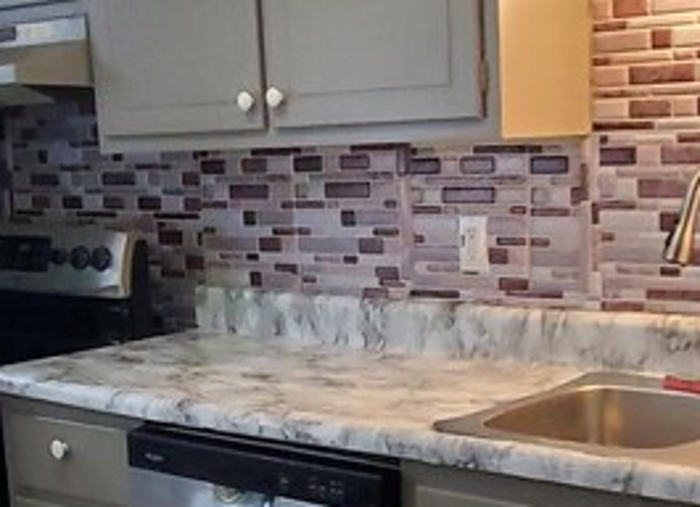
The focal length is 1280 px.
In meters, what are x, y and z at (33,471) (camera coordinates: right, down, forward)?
(-0.63, 0.44, 2.49)

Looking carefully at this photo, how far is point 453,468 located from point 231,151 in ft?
4.15

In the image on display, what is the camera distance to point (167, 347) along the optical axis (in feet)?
9.16

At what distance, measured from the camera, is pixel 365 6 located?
7.58ft

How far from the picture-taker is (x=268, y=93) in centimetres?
246

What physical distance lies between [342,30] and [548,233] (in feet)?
1.84

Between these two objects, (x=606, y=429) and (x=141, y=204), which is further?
(x=141, y=204)

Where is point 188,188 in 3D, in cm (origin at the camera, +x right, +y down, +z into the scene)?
(-39, -15, 305)

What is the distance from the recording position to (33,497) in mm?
2502

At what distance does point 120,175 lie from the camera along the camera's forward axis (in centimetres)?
317

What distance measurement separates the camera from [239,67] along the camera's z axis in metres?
2.49

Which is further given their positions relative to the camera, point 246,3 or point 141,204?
point 141,204

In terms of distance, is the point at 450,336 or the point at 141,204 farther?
the point at 141,204

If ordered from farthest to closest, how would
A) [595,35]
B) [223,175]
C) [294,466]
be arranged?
[223,175], [595,35], [294,466]

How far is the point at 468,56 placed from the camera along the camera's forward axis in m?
2.20

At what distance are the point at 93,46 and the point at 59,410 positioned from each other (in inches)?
31.8

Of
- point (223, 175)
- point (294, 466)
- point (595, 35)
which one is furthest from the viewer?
point (223, 175)

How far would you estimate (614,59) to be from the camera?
239 centimetres

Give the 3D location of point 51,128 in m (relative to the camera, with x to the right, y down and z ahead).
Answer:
(-0.78, -0.33, 3.29)

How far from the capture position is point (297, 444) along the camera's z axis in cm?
206

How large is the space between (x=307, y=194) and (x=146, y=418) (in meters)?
0.79

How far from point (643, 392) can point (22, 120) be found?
6.11ft

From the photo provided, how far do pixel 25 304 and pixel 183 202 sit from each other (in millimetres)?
474
